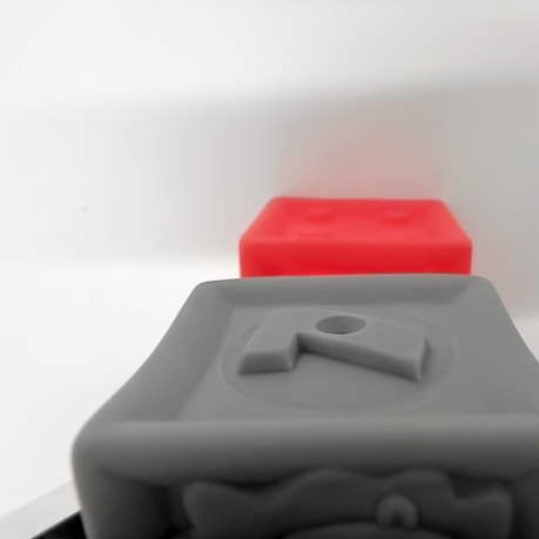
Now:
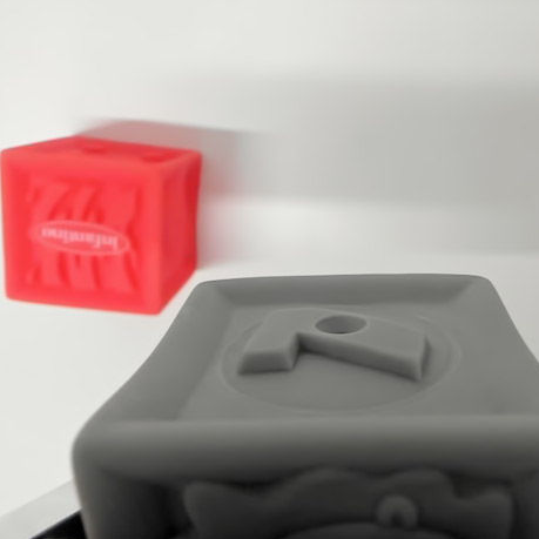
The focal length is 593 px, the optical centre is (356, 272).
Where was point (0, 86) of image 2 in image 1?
[178, 141]
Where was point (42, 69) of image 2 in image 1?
[235, 114]
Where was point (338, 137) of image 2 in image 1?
out of view
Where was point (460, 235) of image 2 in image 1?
out of view
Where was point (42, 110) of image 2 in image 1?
[235, 168]
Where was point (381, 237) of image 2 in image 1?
out of view
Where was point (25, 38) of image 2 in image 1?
[210, 73]
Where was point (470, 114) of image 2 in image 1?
out of view
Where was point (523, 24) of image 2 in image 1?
out of view
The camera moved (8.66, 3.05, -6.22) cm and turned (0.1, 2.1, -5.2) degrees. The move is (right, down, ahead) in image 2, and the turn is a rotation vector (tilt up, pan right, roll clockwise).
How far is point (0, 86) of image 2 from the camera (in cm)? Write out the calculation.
In image 1: (178, 141)
Lens distortion: small
With the camera's turn undone = (178, 141) rotated by (-0.1, -2.1, 5.2) degrees = (167, 124)
Disparity in x = 167 − 0 = 167 px
Pixels from centre = 167 − 356 = -189 px
Depth = (focal length × move right − pixels from centre × move ahead) / disparity = (593 × 8.66 − (-189) × (-6.22)) / 167 = (5135.38 − 1175.58) / 167 = 3959.8 / 167 = 23.7 cm
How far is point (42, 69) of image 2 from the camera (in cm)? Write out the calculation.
In image 1: (235, 114)
Lens distortion: small
With the camera's turn undone = (235, 114) rotated by (-0.1, -2.1, 5.2) degrees = (227, 103)
Disparity in x = 227 − 42 = 185 px
Pixels from centre = 227 − 356 = -129 px
Depth = (focal length × move right − pixels from centre × move ahead) / disparity = (593 × 8.66 − (-129) × (-6.22)) / 185 = (5135.38 − 802.38) / 185 = 4333 / 185 = 23.4 cm
